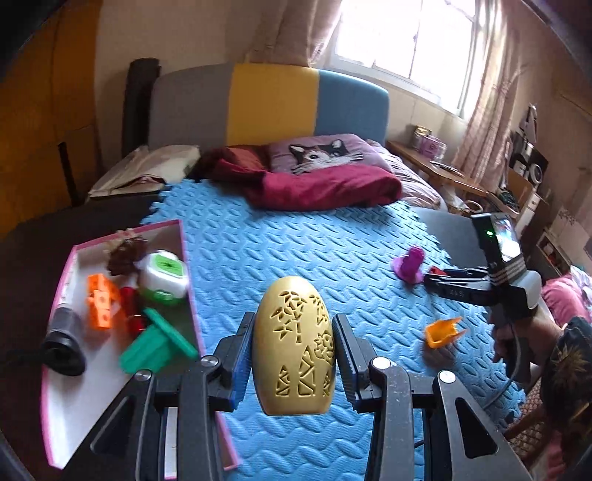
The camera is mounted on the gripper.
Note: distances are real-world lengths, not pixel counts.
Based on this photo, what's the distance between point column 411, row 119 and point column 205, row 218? 148.5 centimeters
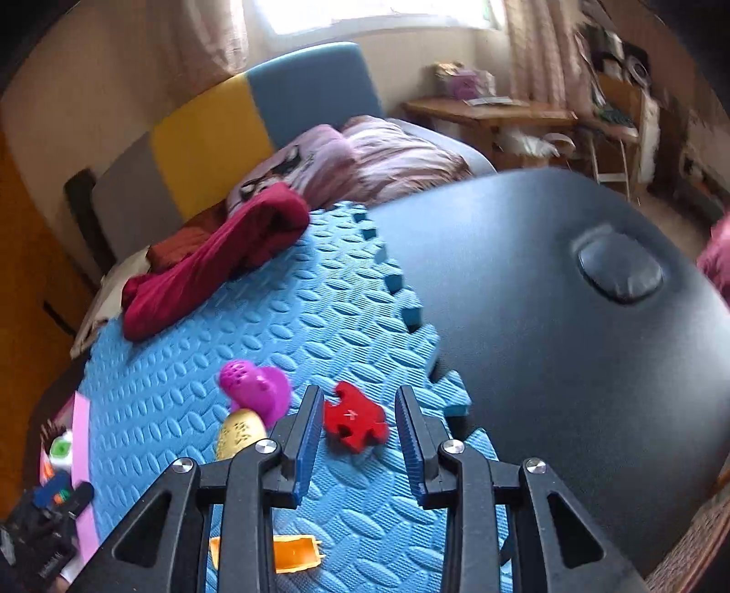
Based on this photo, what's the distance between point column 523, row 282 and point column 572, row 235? 14.7 centimeters
